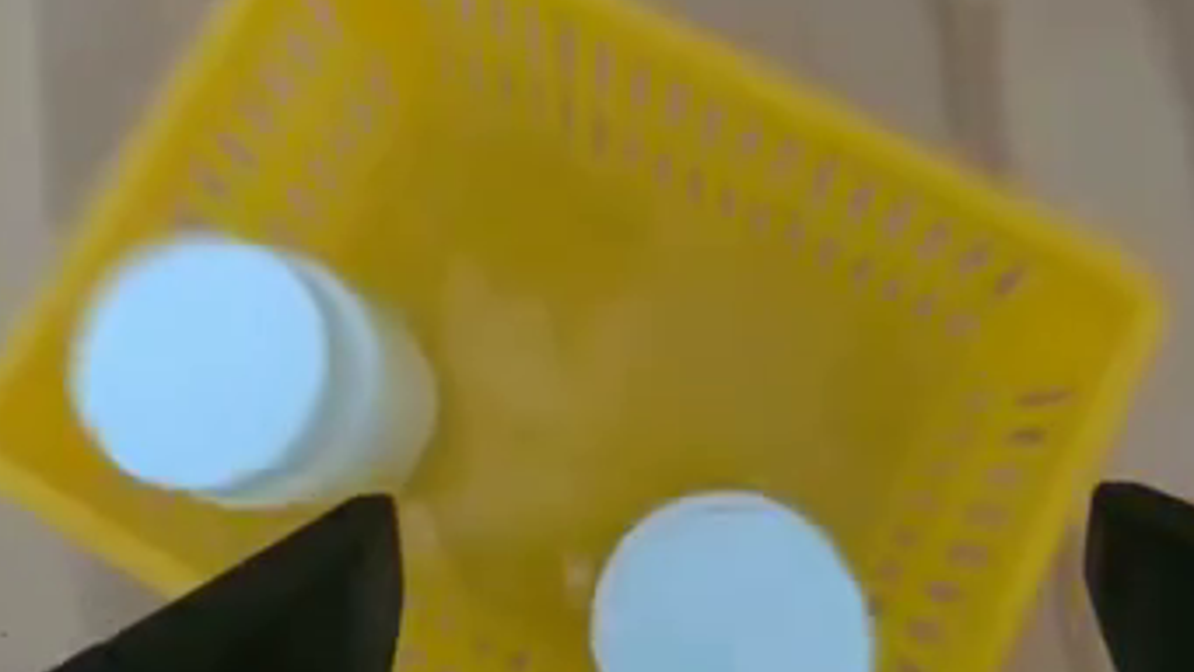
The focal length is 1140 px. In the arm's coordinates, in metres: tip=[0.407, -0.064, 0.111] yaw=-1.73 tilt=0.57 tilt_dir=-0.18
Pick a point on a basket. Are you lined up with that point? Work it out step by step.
Basket: pixel (975, 260)
Spot straight below the gripper: (710, 539)
Gap right in the image ≈ 0.046 m
Gap up in the image ≈ 0.046 m
Image right, in the arm's axes = (cos(yaw), sin(yaw)) = (cos(-1.73), sin(-1.73)) = (-0.159, -0.987)
Image up, in the arm's axes = (-sin(yaw), cos(yaw)) = (0.987, -0.159)
Move = gap right × image right + gap up × image up = 0.046 × (-0.159, -0.987) + 0.046 × (0.987, -0.159) = (0.038, -0.053) m
Target = tip + move = (0.407, -0.064) + (0.038, -0.053) = (0.445, -0.117) m
Length of the move = √(0.038² + (-0.053)²) = 0.065 m
Lined up (within 0.02 m)? 0.065 ≥ 0.02, so no
